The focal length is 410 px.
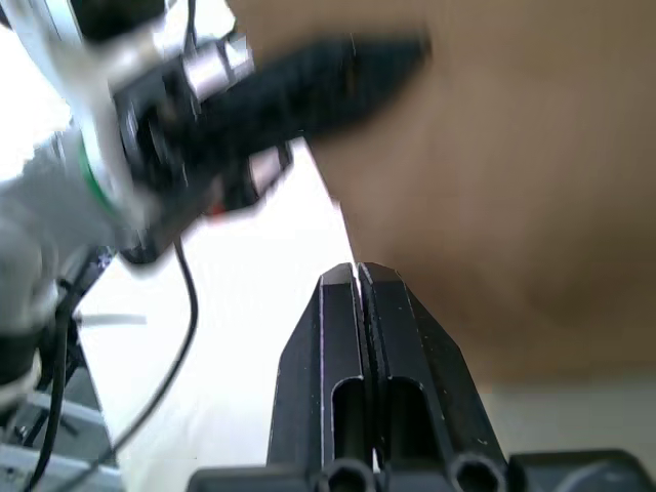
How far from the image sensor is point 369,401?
0.062m

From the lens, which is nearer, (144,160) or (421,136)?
(421,136)

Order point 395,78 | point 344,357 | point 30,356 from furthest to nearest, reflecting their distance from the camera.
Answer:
point 30,356
point 395,78
point 344,357

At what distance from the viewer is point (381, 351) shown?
0.065m

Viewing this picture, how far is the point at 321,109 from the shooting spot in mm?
113

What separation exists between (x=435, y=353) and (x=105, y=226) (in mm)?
156

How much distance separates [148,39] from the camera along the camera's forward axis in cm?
13.7

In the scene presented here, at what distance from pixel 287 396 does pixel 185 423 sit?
21.6cm

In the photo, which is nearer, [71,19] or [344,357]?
[344,357]

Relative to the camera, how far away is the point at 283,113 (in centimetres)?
11.8

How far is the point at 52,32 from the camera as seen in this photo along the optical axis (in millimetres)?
120

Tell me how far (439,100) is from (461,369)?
0.207 ft

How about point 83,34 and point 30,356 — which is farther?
point 30,356

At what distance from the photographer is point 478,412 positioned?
5.9 centimetres

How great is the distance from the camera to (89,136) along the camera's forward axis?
13.5cm

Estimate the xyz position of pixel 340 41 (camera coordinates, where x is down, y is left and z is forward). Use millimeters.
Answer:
(-51, -4, 101)

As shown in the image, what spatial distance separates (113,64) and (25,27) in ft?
0.080

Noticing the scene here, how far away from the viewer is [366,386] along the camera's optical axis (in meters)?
0.062

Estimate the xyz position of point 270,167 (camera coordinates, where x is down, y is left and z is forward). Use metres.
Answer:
(-0.028, 0.019, 0.146)

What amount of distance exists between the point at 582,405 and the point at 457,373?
0.078 m

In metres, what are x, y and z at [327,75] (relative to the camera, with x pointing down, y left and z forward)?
(-0.045, -0.001, 0.106)

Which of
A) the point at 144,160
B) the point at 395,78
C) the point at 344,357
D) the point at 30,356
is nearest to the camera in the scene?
the point at 344,357

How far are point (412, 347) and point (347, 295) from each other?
0.65 inches
